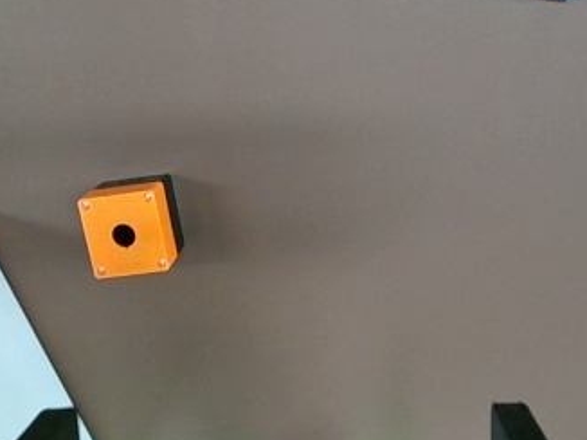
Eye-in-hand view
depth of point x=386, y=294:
0.716 m
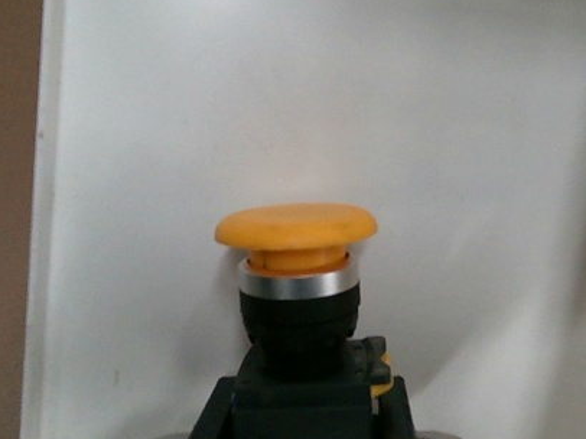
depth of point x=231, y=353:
0.166 m
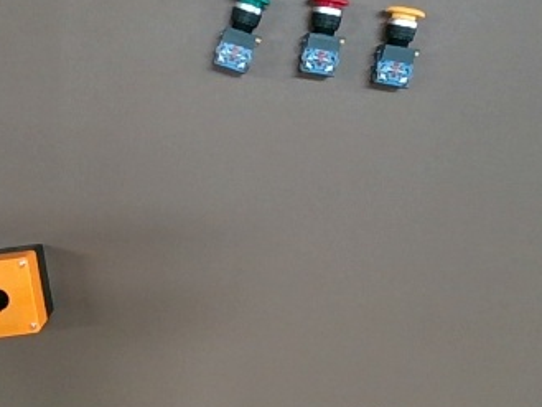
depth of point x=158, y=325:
0.695 m
